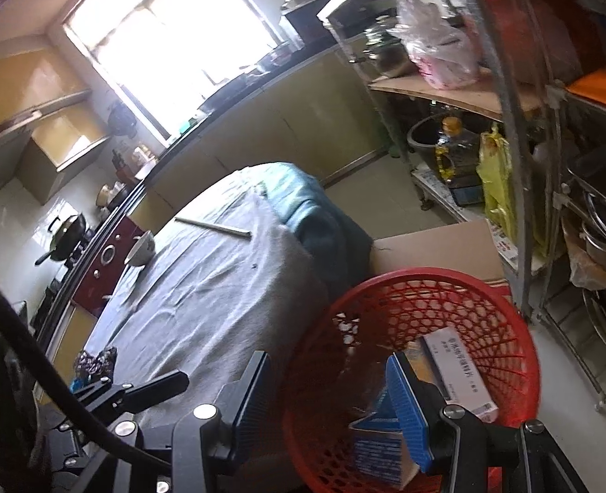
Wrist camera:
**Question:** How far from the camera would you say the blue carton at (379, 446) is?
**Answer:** 0.20 metres

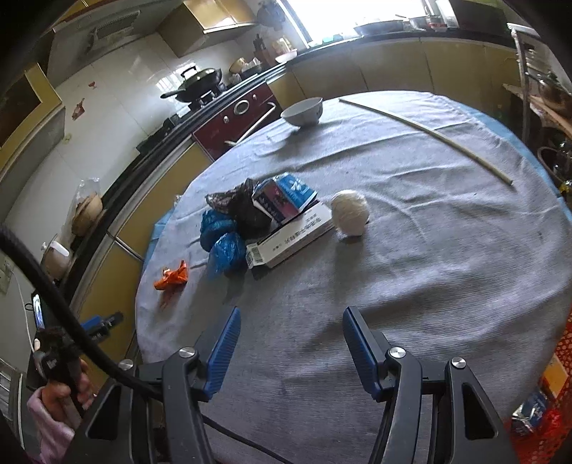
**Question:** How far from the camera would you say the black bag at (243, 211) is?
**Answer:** 0.30 metres

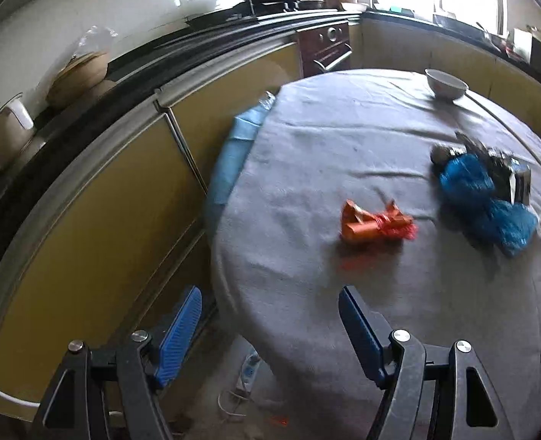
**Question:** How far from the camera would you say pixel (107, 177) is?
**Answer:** 0.23 metres

